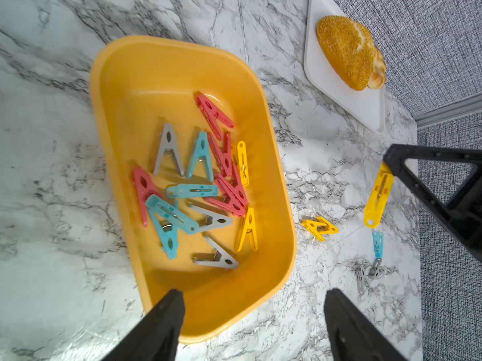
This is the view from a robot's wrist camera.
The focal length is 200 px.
(1) Were the grey clothespin at [169, 147] dragged directly away from the gripper, would it drift right or left in this view?
Options: right | left
Solution: left
(2) From the camera's view, which side of the yellow clothespin at [247, 226] should I push, right or left, to slide it away from the grey clothespin at [169, 147]?
Options: left | right
Solution: left
